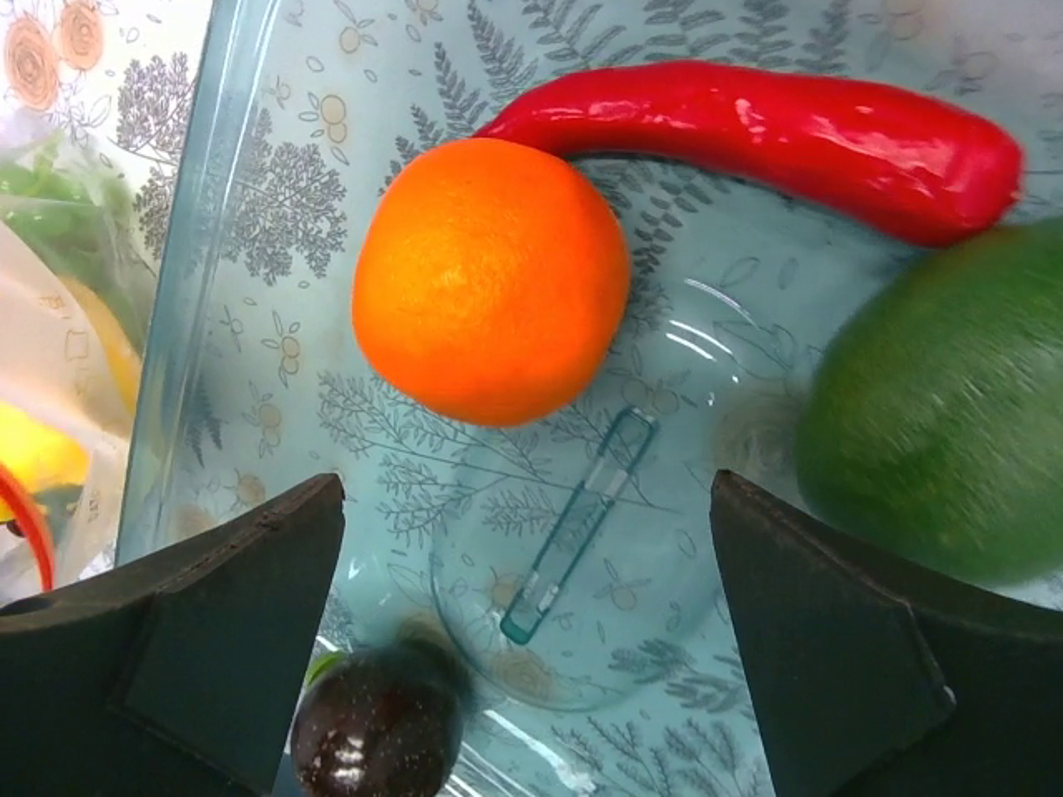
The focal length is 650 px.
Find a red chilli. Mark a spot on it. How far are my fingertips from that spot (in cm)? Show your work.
Where the fingertips would meet: at (525, 490), depth ≈ 14.9 cm
Red chilli: at (899, 158), depth ≈ 13.8 cm
Forward = object depth − fingertip depth = 13.8 − 14.9 = -1.1 cm
Right of the fingertips ≈ 8.0 cm
Down from the fingertips ≈ -7.2 cm
Total distance = √(forward² + right² + down²) = √((-1.1)² + 8.0² + (-7.2)²) = 10.8 cm
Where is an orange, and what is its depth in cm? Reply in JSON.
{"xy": [492, 274], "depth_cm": 14.6}
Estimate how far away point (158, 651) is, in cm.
7.6
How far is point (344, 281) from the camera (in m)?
0.253
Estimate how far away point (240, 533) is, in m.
0.105
